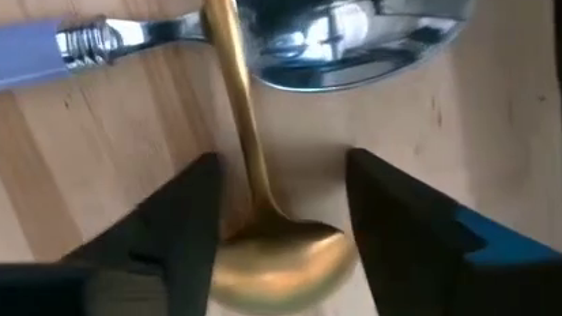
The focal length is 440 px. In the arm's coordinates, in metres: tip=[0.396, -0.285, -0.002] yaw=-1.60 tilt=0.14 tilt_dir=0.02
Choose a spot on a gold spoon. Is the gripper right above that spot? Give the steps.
Gold spoon: pixel (285, 262)
Spot straight below the gripper: (284, 162)
Gap right in the picture: about 0.000 m
Gap up in the picture: about -0.020 m
Picture right, in the arm's axes = (cos(yaw), sin(yaw)) = (cos(-1.60), sin(-1.60)) = (-0.029, -1.000)
Picture up, in the arm's axes = (-sin(yaw), cos(yaw)) = (1.000, -0.029)
Move = gap right * picture right + gap up * picture up = 0.000 * (-0.029, -1.000) + (-0.020) * (1.000, -0.029) = (-0.020, 0.001) m
Target = tip + move = (0.396, -0.285) + (-0.020, 0.001) = (0.376, -0.284) m
Distance to move = sqrt((-0.020)^2 + 0.001^2) = 0.02002 m
Lined up (within 0.02 m)? 0.02002 >= 0.02, so no
